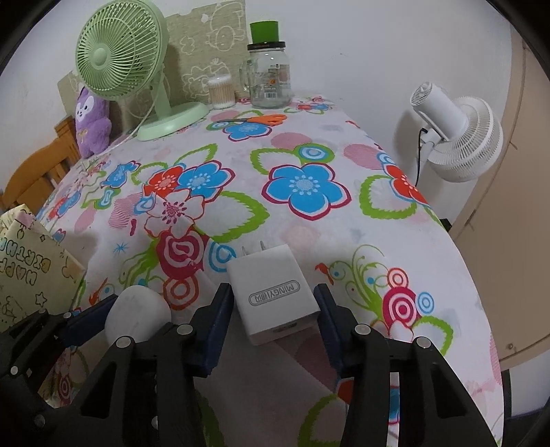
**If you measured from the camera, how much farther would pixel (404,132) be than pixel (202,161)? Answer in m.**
0.299 m

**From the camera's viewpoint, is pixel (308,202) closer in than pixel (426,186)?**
yes

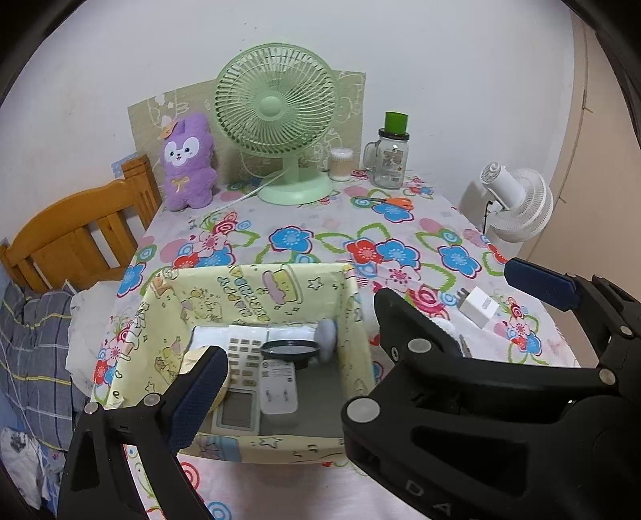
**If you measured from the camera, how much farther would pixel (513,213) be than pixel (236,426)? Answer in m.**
0.433 m

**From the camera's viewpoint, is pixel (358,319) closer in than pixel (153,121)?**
yes

